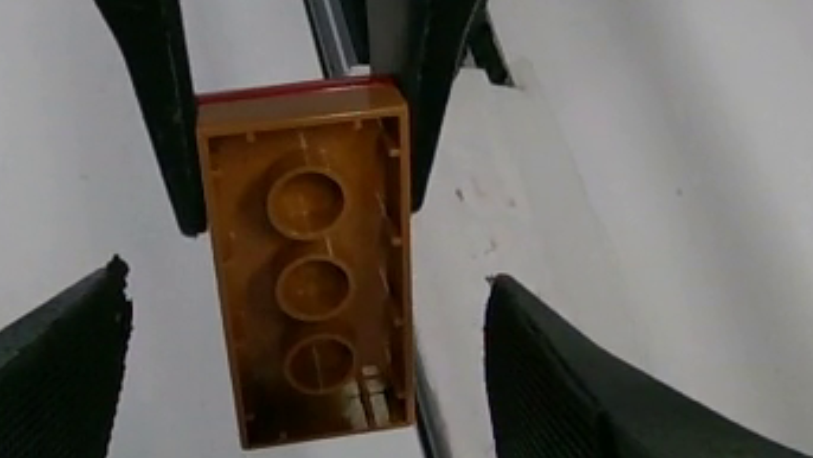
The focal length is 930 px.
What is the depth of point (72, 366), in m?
0.122
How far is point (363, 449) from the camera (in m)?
0.420
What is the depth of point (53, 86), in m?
0.460
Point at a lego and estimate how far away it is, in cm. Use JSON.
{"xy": [306, 162], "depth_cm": 13.9}
